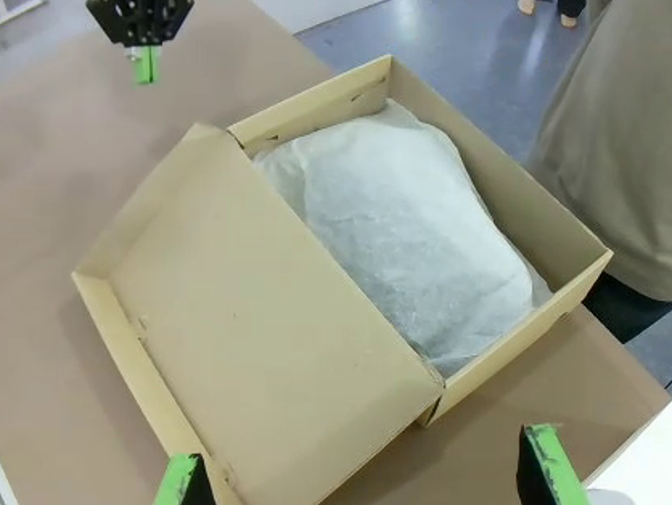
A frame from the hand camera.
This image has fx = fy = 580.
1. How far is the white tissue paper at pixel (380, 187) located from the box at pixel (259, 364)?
about 21 cm
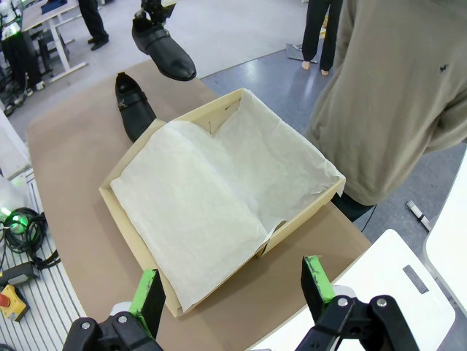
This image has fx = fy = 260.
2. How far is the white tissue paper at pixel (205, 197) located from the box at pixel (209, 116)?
about 23 cm
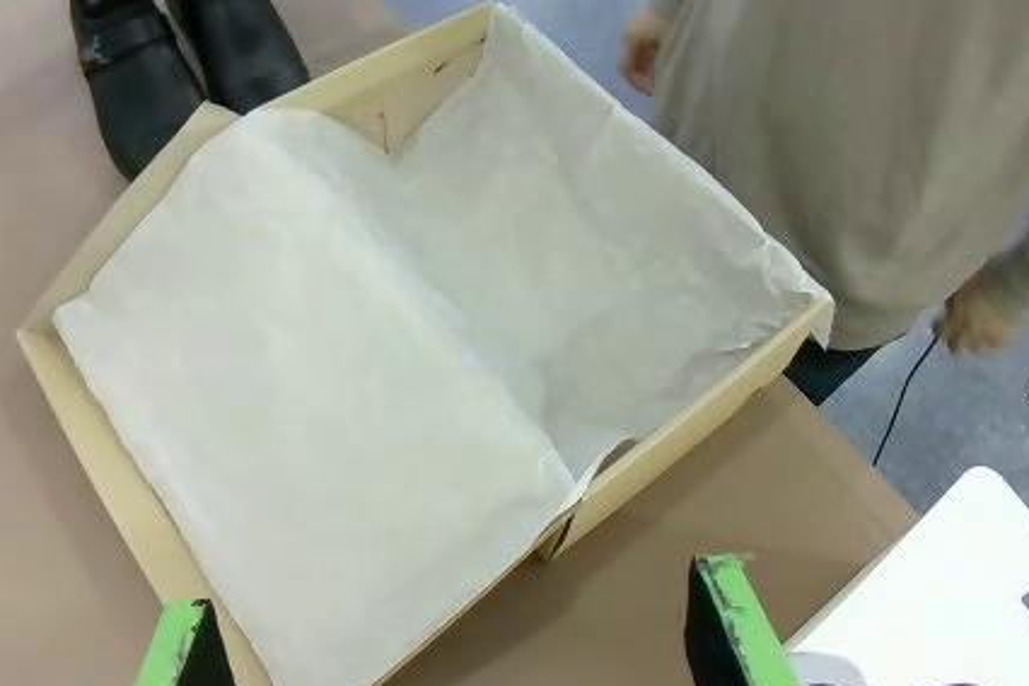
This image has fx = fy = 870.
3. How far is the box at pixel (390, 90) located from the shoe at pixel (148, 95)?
about 20 cm
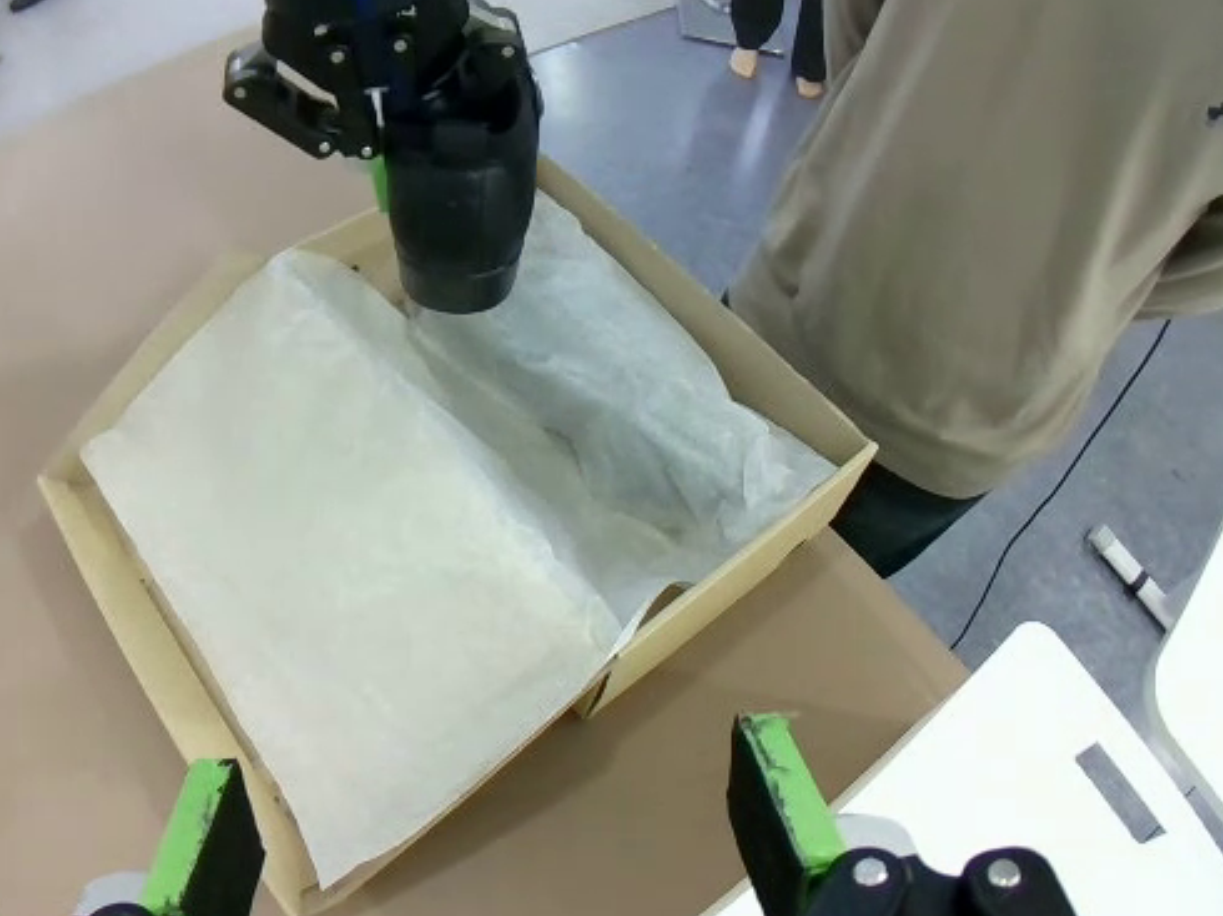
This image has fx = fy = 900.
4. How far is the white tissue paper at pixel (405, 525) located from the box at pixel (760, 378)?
about 25 cm
